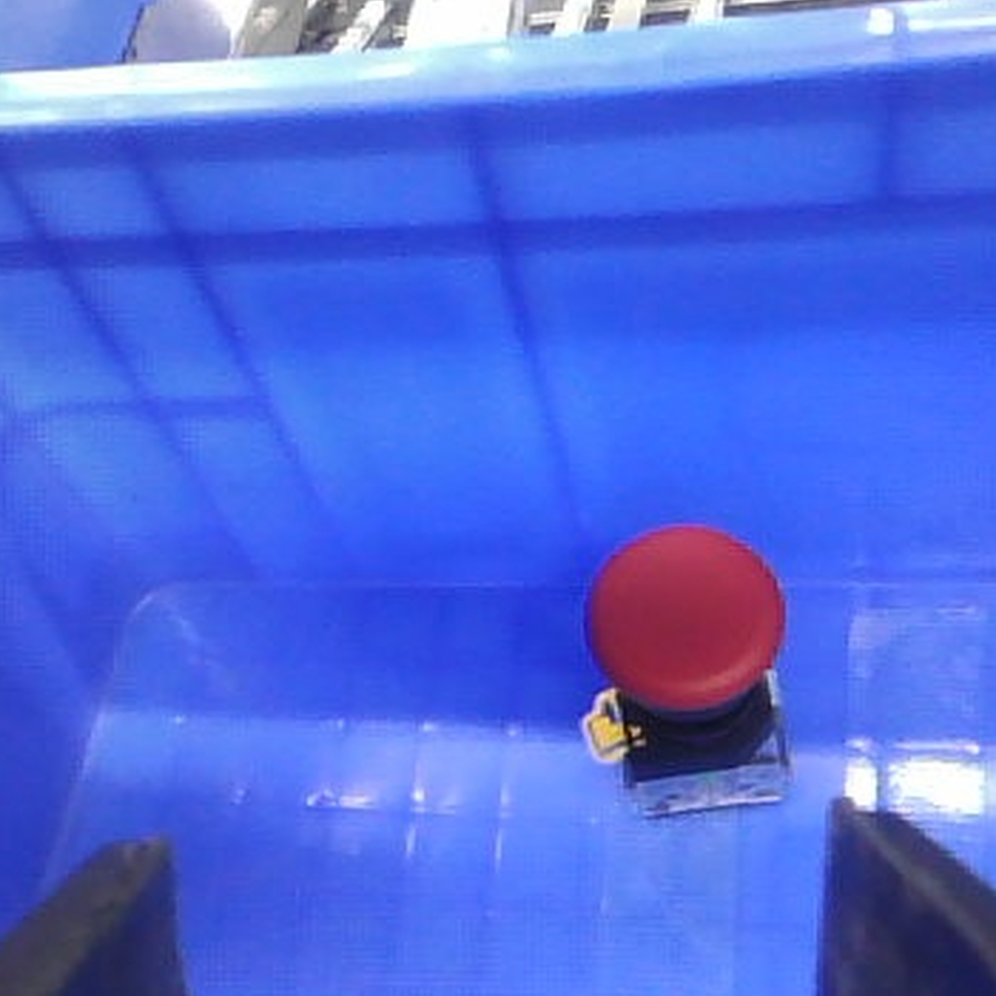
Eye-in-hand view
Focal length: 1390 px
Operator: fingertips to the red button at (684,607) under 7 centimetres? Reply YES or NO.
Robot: NO
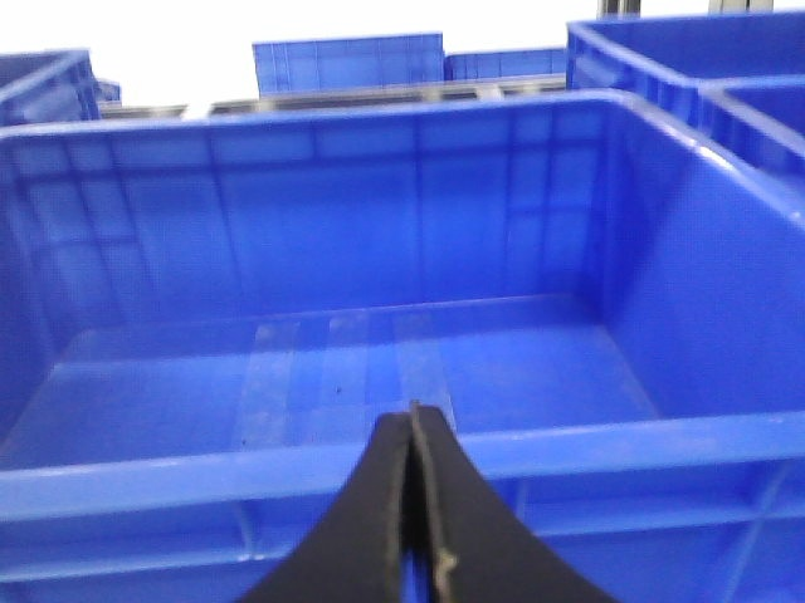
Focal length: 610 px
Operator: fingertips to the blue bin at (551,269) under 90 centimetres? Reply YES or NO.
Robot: YES
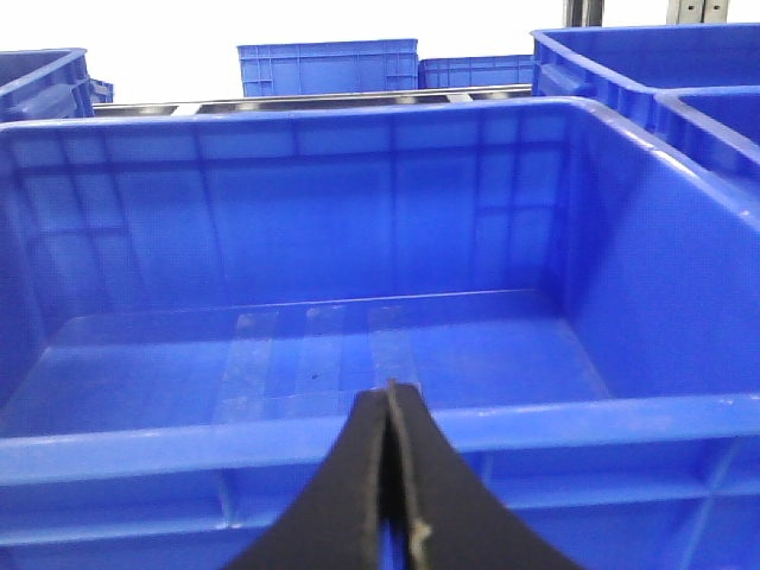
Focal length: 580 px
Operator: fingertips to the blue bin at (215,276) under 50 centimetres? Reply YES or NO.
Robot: YES
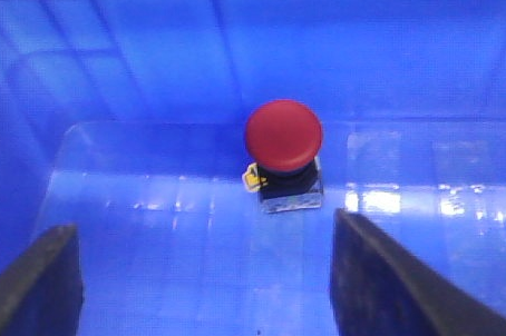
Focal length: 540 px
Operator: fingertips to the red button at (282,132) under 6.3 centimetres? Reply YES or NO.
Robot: NO
